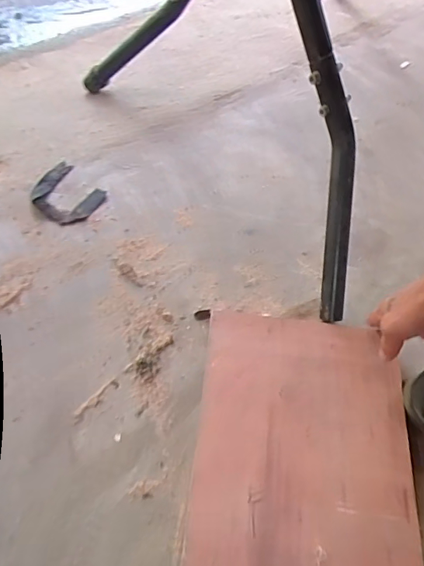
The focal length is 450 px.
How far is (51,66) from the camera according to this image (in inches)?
40.24

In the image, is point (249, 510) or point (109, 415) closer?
point (249, 510)

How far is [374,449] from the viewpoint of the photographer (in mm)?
515

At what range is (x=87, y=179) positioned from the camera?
28.94 inches

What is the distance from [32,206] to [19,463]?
373 millimetres

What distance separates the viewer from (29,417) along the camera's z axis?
1.745 feet

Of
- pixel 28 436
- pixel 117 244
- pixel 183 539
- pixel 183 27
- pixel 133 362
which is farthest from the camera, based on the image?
pixel 183 27

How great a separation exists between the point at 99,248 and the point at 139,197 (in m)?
0.117

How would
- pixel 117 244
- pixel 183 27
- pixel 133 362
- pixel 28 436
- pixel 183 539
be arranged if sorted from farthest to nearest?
pixel 183 27 > pixel 117 244 > pixel 133 362 > pixel 28 436 > pixel 183 539

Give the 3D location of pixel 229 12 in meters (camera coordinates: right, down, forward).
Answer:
(0.043, -0.677, 1.122)

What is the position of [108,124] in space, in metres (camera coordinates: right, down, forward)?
(-0.187, -0.286, 0.809)

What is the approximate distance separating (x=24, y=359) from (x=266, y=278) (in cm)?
34.7

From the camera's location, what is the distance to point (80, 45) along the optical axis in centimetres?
108.4

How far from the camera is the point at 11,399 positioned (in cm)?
54.2

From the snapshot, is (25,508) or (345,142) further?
(345,142)

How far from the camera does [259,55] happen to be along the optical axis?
0.959 metres

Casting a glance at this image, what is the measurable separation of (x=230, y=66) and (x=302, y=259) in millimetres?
499

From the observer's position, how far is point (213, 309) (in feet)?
2.054

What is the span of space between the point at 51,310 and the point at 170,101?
1.546 ft

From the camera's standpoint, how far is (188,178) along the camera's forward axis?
2.483 ft

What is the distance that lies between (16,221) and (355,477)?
0.578m

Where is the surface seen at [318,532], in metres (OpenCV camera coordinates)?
(0.111, 0.261, 0.470)
